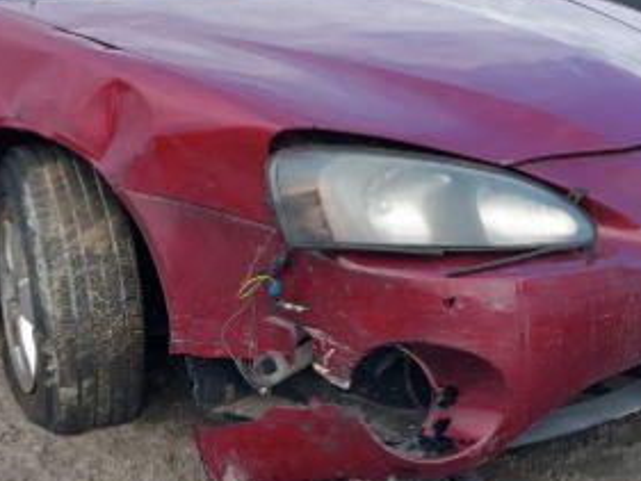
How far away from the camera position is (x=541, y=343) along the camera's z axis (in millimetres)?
2108

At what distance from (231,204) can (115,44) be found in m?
0.48

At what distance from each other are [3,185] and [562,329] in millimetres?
1299

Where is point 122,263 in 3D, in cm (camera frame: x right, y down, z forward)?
(-43, 5, 250)

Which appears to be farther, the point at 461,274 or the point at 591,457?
the point at 591,457

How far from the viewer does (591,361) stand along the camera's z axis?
219 cm

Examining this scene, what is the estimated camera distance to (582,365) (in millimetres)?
2180

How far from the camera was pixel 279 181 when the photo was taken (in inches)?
84.7

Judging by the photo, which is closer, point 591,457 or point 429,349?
point 429,349

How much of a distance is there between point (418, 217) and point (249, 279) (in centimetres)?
33

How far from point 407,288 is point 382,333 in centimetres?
10

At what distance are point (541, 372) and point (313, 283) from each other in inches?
16.8

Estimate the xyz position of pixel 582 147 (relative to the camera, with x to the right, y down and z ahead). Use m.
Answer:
(0.49, -0.18, 2.25)

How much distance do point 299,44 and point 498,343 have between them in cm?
77

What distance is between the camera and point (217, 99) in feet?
7.26

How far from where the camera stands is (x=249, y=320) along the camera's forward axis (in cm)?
221

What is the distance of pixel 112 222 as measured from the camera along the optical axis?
8.23 ft

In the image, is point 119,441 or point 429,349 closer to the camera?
point 429,349

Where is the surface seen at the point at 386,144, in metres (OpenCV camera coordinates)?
(0.12, -0.18, 2.15)

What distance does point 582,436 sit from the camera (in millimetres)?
2829

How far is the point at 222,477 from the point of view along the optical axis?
8.02 feet
